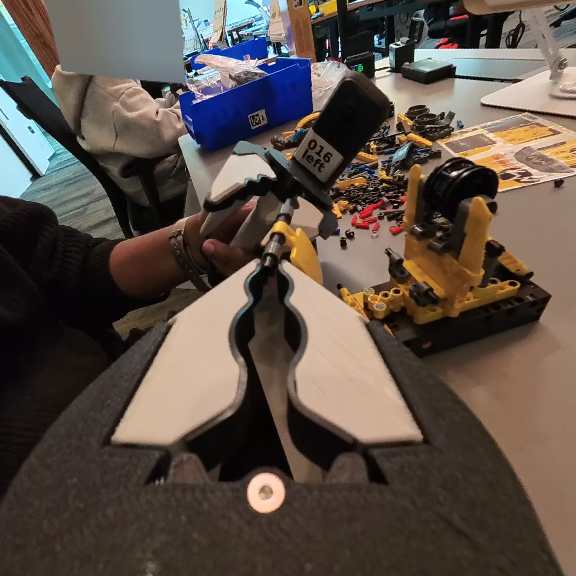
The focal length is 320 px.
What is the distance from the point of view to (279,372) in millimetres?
243

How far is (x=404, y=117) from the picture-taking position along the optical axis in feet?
1.83

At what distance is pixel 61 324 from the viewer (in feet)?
1.06

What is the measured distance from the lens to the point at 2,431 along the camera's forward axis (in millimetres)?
213

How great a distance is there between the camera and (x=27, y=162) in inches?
170.19

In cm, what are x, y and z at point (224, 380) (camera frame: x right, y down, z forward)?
(-1.6, 2.3, 7.6)

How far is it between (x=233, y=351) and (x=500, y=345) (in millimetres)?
208

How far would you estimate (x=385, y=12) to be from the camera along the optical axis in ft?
8.25

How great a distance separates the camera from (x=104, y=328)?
0.39m

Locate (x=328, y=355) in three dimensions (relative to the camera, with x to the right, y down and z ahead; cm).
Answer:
(1.1, 1.8, 8.5)

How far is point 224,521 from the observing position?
47 millimetres

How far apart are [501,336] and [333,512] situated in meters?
0.22

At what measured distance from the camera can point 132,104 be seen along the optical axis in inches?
40.26

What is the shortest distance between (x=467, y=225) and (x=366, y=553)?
0.511 ft

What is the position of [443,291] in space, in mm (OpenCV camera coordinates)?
(94, 3, 195)

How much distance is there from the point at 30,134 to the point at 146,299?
5.95m
